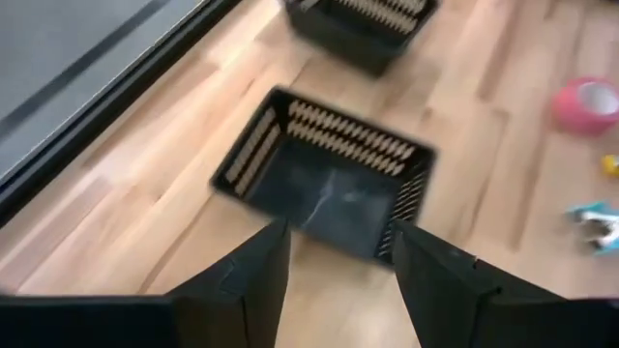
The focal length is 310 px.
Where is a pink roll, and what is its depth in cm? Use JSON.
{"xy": [585, 102], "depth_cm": 33.9}
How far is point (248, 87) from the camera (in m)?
0.347
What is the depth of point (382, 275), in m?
0.267
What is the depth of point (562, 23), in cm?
42.0
